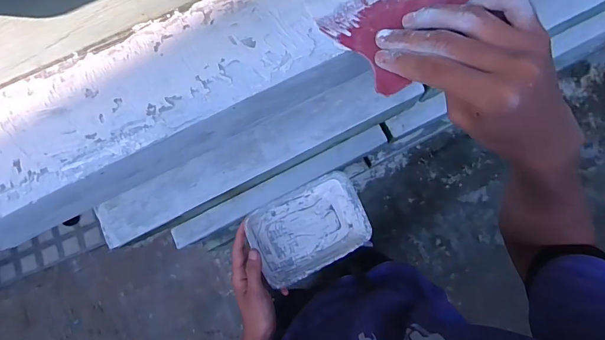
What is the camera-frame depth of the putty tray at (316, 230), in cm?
55.3
